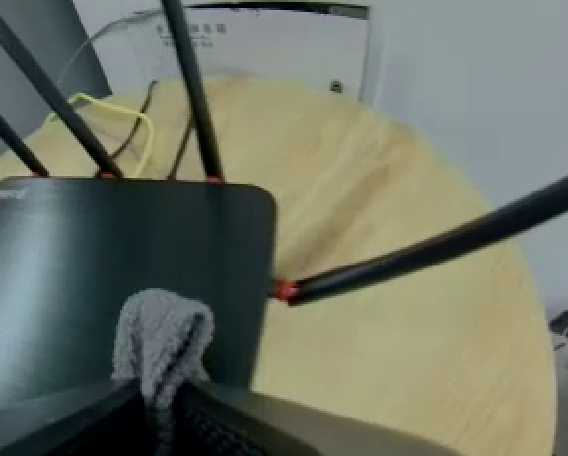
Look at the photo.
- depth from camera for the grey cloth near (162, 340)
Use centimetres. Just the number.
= 9.0
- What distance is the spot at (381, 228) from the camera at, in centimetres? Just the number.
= 22.2
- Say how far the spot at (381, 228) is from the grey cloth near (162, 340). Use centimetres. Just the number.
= 17.4
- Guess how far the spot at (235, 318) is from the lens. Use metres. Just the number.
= 0.131
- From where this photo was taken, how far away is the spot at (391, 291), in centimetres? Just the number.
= 19.4
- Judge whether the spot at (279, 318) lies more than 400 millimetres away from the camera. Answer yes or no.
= No
